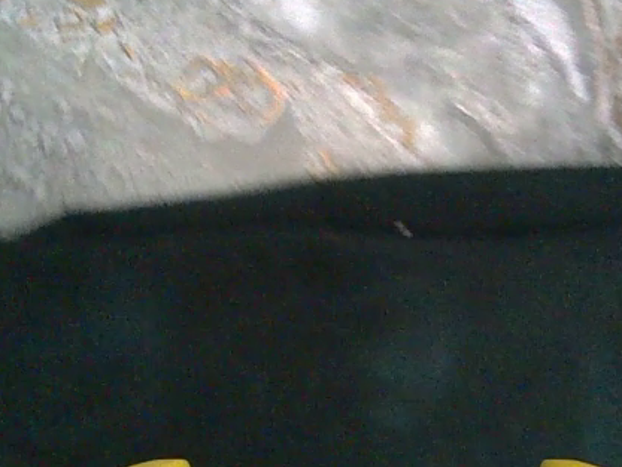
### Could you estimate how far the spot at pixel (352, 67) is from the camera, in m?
Around 0.133 m.

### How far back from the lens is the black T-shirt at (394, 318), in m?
Around 0.134 m.

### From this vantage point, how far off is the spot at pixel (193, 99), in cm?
Around 11.9 cm.

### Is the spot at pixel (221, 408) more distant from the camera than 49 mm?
Yep.

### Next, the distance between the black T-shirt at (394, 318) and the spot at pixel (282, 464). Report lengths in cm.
Around 4.1 cm.

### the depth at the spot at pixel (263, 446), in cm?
Around 12.5 cm.

